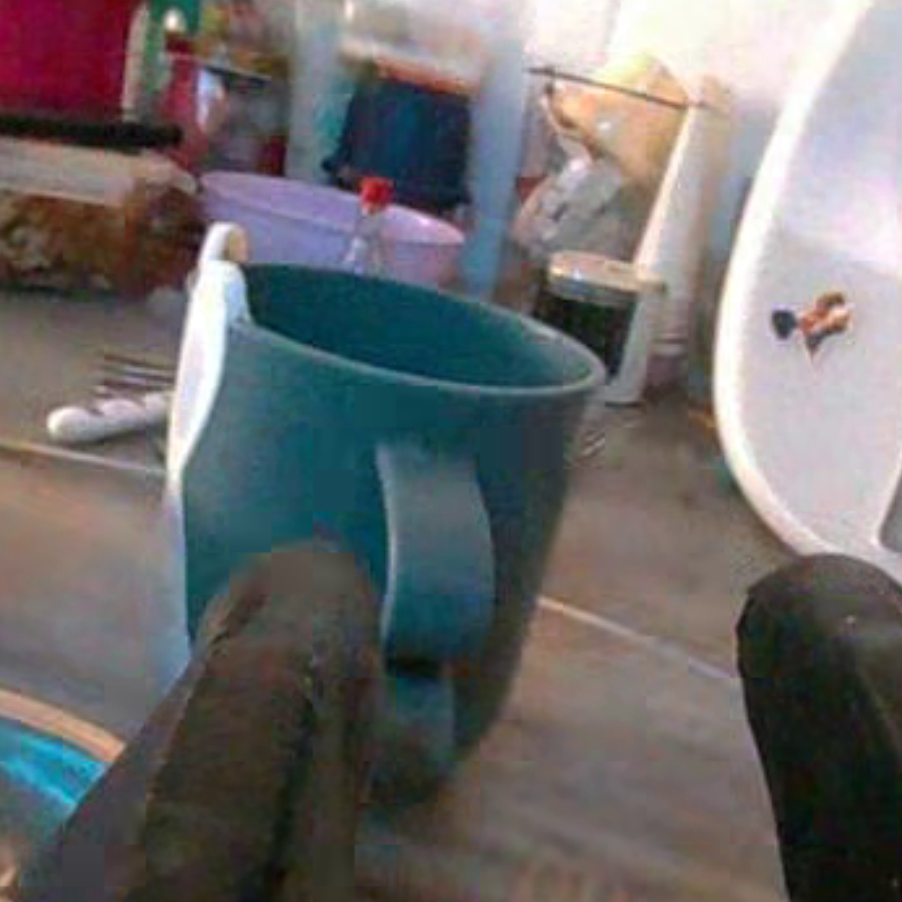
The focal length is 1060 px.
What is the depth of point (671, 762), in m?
0.249
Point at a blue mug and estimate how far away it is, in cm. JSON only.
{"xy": [389, 421], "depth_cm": 16.9}
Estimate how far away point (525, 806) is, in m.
0.218
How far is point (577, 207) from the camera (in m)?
0.581
